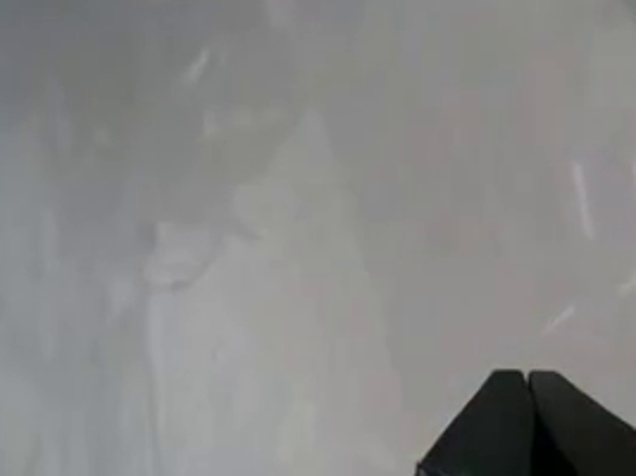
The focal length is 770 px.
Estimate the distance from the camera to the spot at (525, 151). 10.1 inches
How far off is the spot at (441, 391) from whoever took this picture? 8.3 inches
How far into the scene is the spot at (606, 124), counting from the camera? 10.2 inches
